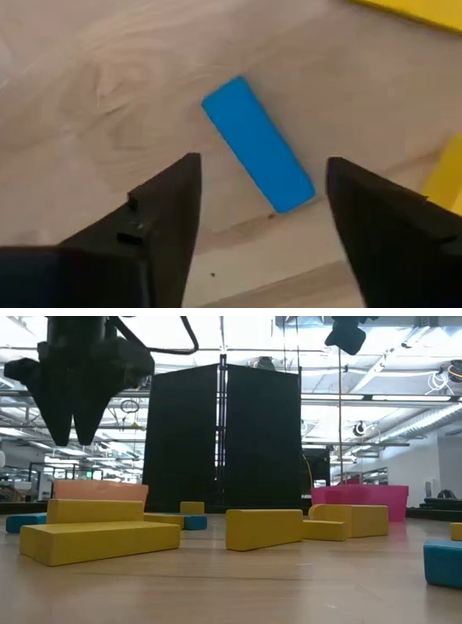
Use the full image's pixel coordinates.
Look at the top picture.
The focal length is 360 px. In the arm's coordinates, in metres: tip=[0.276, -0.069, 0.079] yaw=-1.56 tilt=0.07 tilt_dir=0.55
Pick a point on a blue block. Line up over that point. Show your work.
Blue block: at (256, 143)
Where the gripper would land: (258, 111)
Offset right in the picture: about -0.001 m
Offset up in the picture: about -0.016 m
Picture right, in the arm's axes = (cos(yaw), sin(yaw)) = (cos(-1.56), sin(-1.56)) = (0.011, -1.000)
Picture up, in the arm's axes = (-sin(yaw), cos(yaw)) = (1.000, 0.011)
Move = offset right * picture right + offset up * picture up = -0.001 * (0.011, -1.000) + (-0.016) * (1.000, 0.011) = (-0.016, 0.001) m
Target = tip + move = (0.276, -0.069) + (-0.016, 0.001) = (0.260, -0.068) m
Distance to move = sqrt((-0.016)^2 + 0.001^2) = 0.016 m
Lined up before moving (within 0.02 m)? 0.016 < 0.02, so yes
